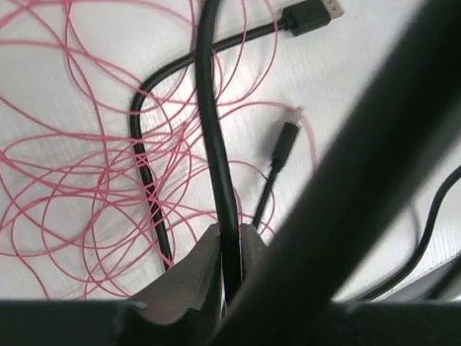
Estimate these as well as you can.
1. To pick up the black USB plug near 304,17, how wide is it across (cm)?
About 1.9cm
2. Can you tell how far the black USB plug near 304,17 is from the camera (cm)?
About 25.0cm
